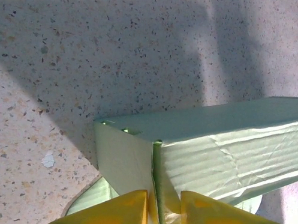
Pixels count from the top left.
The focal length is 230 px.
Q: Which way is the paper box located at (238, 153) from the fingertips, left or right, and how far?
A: right by 1.5 inches
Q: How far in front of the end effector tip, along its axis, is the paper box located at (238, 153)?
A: about 1.2 inches
